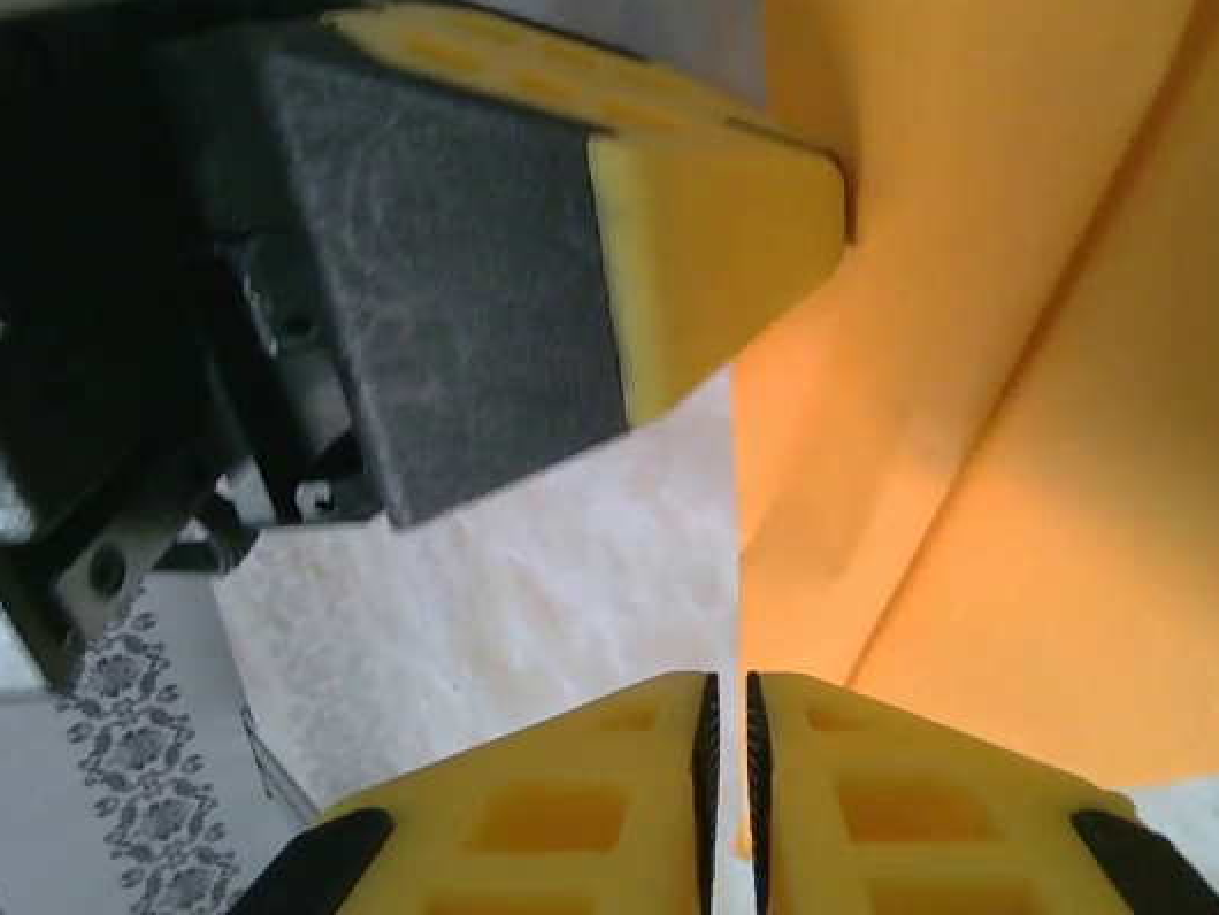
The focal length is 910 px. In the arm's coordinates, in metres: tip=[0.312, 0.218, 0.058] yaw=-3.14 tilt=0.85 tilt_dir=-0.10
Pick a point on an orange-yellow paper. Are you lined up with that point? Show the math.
Orange-yellow paper: pixel (1185, 24)
Going straight down, the gripper lands at: (990, 552)
Gap right in the image ≈ 0.014 m
Gap up in the image ≈ 0.067 m
Image right, in the arm's axes = (cos(yaw), sin(yaw)) = (cos(-3.14), sin(-3.14)) = (-1.000, -0.002)
Image up, in the arm's axes = (-sin(yaw), cos(yaw)) = (0.002, -1.000)
Move = gap right × image right + gap up × image up = 0.014 × (-1.000, -0.002) + 0.067 × (0.002, -1.000) = (-0.014, -0.067) m
Target = tip + move = (0.312, 0.218) + (-0.014, -0.067) = (0.298, 0.151) m
Distance to move = √((-0.014)² + (-0.067)²) = 0.068 m
Lined up (within 0.02 m)? 0.068 ≥ 0.02, so no
